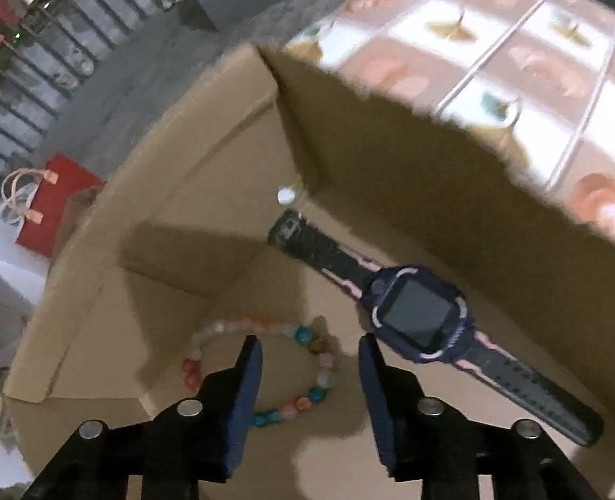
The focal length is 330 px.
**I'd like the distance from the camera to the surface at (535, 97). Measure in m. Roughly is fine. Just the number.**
0.19

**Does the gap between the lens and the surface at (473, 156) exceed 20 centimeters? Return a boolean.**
False

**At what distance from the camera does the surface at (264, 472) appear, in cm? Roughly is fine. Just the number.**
16

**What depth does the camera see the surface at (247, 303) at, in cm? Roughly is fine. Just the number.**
21

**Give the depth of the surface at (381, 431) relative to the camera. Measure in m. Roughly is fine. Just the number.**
0.07

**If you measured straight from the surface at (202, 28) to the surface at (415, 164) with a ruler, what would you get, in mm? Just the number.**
1651

